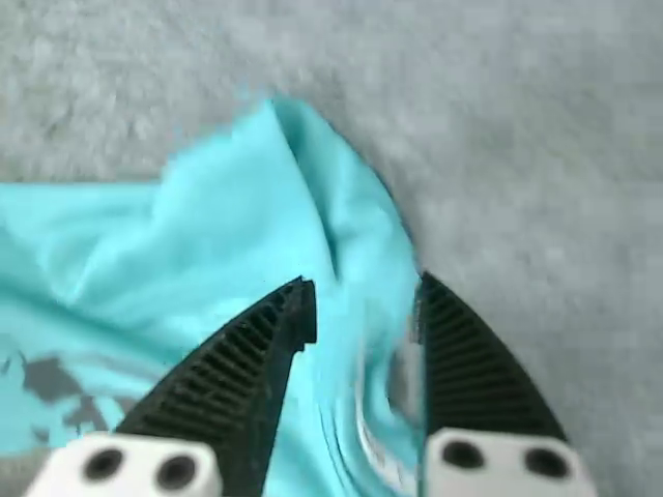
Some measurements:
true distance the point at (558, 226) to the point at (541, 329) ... 1.7 inches
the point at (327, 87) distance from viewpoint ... 6.3 inches
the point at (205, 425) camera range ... 3.4 inches
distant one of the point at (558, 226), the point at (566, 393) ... the point at (566, 393)
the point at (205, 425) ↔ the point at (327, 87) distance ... 4.5 inches
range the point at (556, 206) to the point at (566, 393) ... 3.3 inches
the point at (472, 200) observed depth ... 6.7 inches
